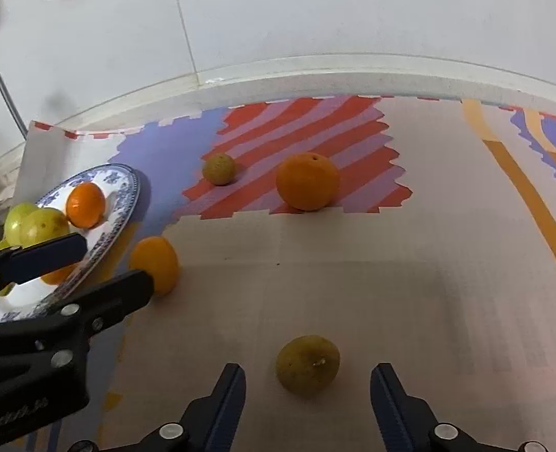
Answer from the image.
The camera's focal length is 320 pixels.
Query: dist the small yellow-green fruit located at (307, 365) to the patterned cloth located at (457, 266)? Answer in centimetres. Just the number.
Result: 11.3
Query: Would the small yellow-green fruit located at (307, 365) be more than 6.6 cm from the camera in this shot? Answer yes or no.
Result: Yes.
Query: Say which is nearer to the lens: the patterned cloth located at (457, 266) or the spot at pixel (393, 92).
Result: patterned cloth located at (457, 266)
